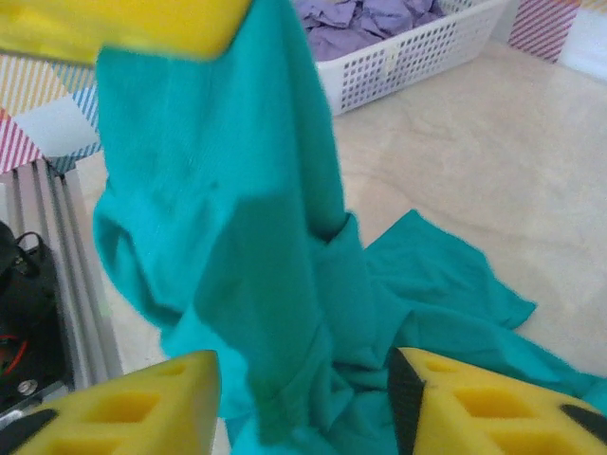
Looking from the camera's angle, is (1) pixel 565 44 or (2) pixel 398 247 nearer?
(2) pixel 398 247

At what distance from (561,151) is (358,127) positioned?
25.1cm

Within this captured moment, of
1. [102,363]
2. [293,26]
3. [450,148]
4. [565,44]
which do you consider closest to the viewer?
[293,26]

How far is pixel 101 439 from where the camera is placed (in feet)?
0.189

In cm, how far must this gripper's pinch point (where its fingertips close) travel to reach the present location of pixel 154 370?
3.6

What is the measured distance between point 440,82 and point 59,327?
0.599m

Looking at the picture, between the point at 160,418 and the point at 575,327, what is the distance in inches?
14.42

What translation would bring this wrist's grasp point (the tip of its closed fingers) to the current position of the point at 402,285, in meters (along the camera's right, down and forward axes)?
(0.093, 0.017, 0.248)

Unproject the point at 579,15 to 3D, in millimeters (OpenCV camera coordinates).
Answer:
(385, -293, 509)

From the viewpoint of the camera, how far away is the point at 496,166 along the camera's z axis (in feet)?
1.458

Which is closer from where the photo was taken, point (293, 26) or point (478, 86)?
point (293, 26)

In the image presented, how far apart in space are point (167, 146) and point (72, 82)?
615mm

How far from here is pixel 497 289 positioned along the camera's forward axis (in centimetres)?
33.3

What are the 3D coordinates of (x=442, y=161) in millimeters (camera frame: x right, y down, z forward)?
(178, -84, 462)

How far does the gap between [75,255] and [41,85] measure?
0.896 ft

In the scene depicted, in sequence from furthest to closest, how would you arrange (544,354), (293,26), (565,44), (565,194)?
(565,44) > (565,194) > (544,354) > (293,26)

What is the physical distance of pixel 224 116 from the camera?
0.209ft

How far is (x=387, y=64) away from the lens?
19.64 inches

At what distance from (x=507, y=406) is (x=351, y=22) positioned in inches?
25.14

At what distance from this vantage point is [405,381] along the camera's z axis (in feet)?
0.265

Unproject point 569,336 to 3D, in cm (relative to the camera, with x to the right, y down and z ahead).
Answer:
(22.8, 9.1, 31.1)

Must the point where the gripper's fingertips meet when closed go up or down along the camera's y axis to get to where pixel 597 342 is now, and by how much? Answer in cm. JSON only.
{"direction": "down", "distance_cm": 5.9}

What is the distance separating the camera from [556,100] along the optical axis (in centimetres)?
50.4

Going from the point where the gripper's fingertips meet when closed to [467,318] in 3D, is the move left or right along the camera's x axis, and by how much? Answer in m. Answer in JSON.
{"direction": "right", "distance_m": 0.133}

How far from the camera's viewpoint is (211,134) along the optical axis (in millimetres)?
66

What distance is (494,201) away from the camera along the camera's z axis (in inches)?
16.20

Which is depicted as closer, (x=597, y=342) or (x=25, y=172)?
(x=597, y=342)
